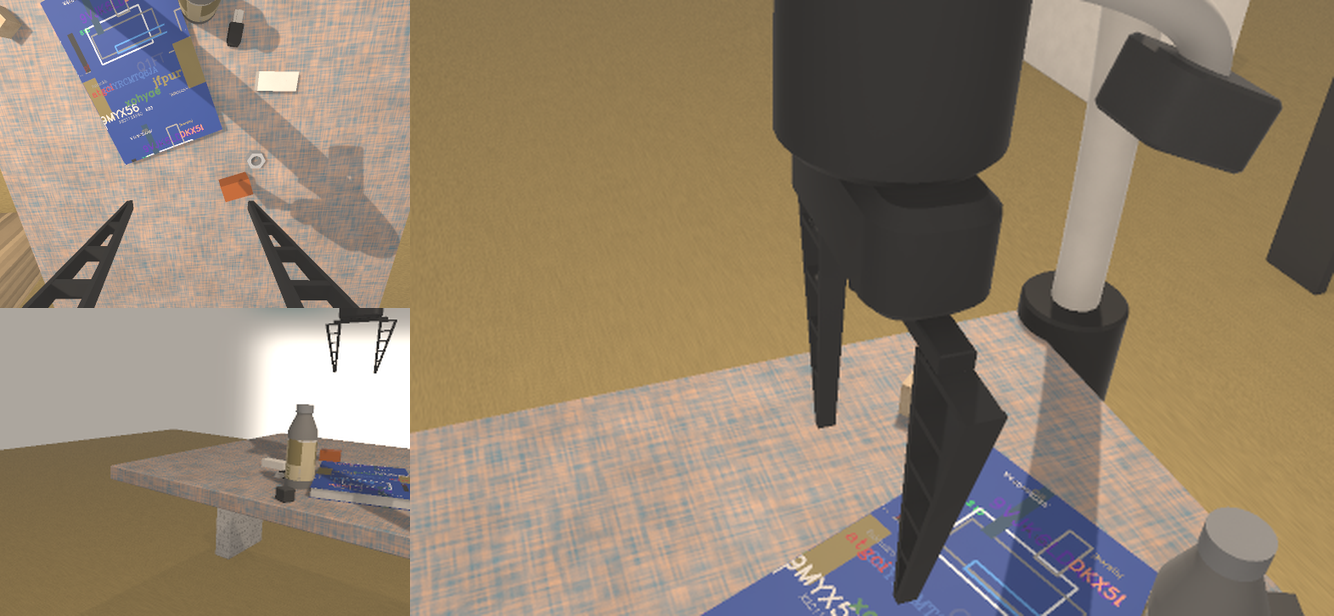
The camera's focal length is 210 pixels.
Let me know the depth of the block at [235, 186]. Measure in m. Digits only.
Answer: 0.346
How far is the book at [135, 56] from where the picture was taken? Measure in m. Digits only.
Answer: 0.274
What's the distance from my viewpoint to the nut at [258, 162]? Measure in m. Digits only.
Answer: 0.354
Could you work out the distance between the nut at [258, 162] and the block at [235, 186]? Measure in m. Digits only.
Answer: 0.055
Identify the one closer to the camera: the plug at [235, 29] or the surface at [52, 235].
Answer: plug at [235, 29]
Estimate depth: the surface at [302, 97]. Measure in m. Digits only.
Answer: 0.327
